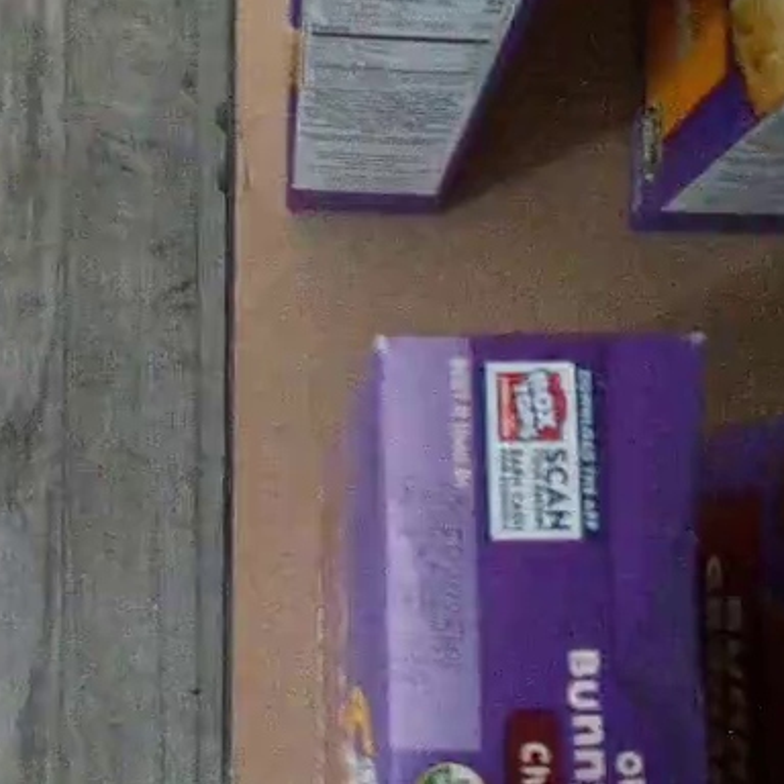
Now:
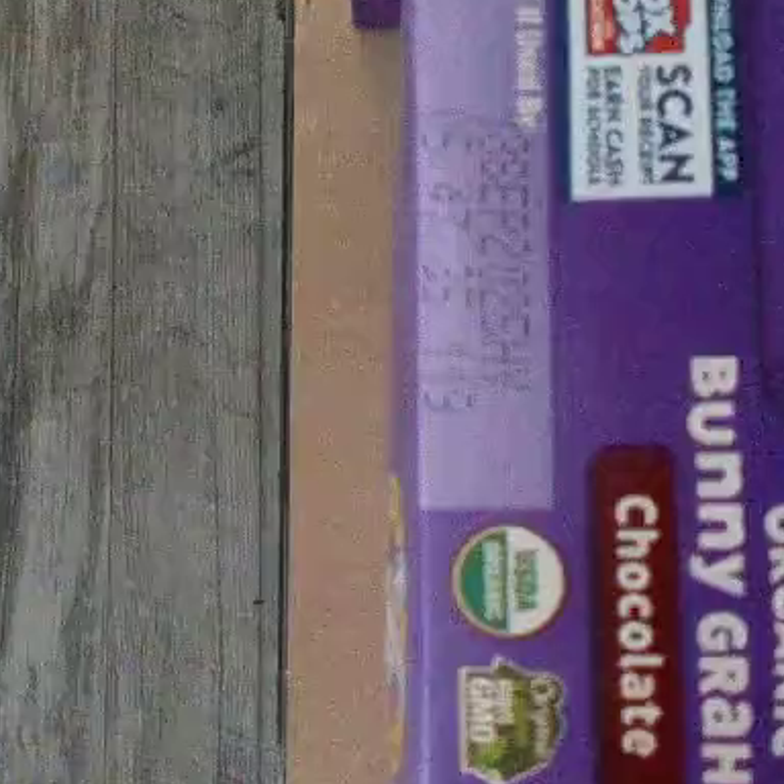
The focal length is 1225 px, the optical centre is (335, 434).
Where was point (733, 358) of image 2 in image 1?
[596, 651]
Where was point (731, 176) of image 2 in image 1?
[594, 526]
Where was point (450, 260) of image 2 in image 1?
[411, 579]
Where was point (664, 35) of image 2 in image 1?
[549, 428]
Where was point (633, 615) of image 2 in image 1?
out of view
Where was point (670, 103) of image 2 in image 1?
[554, 475]
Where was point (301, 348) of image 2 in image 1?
[242, 484]
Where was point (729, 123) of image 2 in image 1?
[592, 490]
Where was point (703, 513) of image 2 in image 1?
[578, 755]
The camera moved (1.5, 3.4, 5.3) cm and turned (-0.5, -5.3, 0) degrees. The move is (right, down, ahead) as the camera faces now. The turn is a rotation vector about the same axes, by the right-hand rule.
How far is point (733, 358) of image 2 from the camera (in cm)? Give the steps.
Match in image 1: (596, 651)
Lens distortion: small
With the camera's turn undone = (596, 651) rotated by (0.5, 5.3, 0) degrees = (717, 645)
Parallax in y = 645 - 358 = 287 px
Pixels from centre = 645 - 434 = 211 px
Depth = (focal length * move down - pixels from centre * move ahead) / parallax = (1225 * 3.4 - 211 * 5.3) / 287 = (4165 - 1118.3) / 287 = 3046.7 / 287 = 10.6 cm
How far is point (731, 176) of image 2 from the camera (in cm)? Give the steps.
Match in image 1: (594, 526)
Lens distortion: small
With the camera's turn undone = (594, 526) rotated by (0.5, 5.3, 0) degrees = (715, 517)
Parallax in y = 517 - 176 = 341 px
Pixels from centre = 517 - 434 = 83 px
Depth = (focal length * move down - pixels from centre * move ahead) / parallax = (1225 * 3.4 - 83 * 5.3) / 341 = (4165 - 439.9) / 341 = 3725.1 / 341 = 10.9 cm
